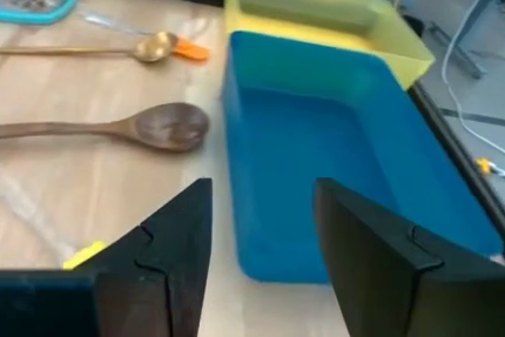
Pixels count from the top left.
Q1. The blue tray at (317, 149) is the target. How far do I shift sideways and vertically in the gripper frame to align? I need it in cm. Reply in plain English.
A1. To line the gripper up with the blue tray at (317, 149) in its own frame, it should move 8.5 centimeters to the right and 10.5 centimeters down.

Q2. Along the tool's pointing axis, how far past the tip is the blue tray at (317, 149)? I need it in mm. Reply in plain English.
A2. To be level with the blue tray at (317, 149), the gripper must still advance 270 millimeters.

